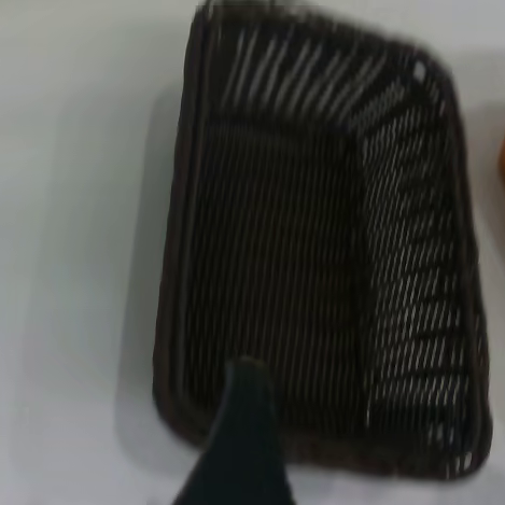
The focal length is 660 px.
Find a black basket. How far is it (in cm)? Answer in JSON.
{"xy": [320, 257], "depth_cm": 49.3}
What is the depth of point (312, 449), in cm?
35.4
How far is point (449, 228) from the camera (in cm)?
43.2
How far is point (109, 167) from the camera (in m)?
0.504
